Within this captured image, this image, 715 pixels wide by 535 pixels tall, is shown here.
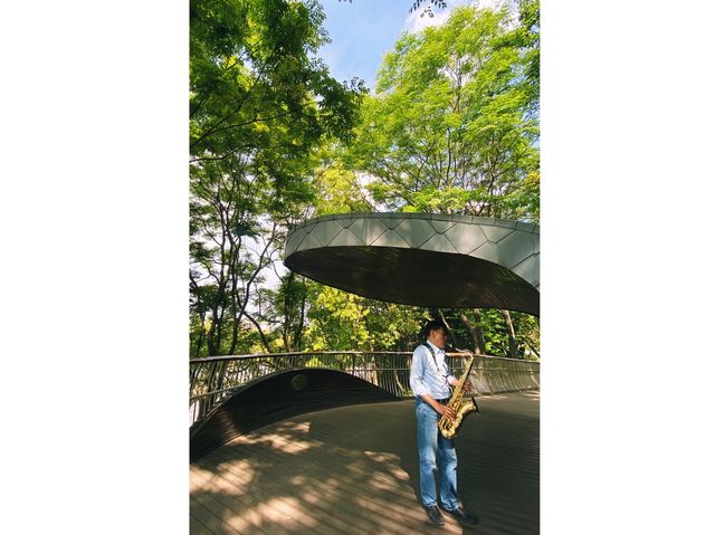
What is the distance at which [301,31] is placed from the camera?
702cm

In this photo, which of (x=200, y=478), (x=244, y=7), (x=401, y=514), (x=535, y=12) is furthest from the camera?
(x=535, y=12)

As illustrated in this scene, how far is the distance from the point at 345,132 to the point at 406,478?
23.8 feet

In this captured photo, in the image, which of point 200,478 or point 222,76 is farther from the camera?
point 222,76

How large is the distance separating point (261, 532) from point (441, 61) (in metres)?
15.9

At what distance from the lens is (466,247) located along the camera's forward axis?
11.9 feet

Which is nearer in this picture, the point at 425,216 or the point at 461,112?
the point at 425,216

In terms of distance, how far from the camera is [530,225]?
3395mm

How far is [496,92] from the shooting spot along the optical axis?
1168 centimetres

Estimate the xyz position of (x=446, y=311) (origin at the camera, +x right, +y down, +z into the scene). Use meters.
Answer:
(5.94, 2.91, 21.88)

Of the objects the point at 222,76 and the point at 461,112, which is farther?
the point at 461,112

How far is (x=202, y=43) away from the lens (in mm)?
6387

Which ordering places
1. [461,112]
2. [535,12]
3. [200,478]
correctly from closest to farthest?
[200,478] → [535,12] → [461,112]

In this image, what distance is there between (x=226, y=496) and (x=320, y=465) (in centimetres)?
130

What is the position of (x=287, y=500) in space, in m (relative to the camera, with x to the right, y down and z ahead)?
(-0.76, 2.53, 3.55)

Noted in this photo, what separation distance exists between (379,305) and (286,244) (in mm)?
14029

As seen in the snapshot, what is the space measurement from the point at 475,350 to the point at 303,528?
18225 mm

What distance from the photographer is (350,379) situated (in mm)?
8719

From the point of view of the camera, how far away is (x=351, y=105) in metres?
7.83

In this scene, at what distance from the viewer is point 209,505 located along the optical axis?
3447 millimetres

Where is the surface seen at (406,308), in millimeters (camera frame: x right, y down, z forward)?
(2819, 2398, 18984)

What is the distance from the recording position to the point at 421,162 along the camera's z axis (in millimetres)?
15375

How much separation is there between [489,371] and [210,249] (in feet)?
44.9
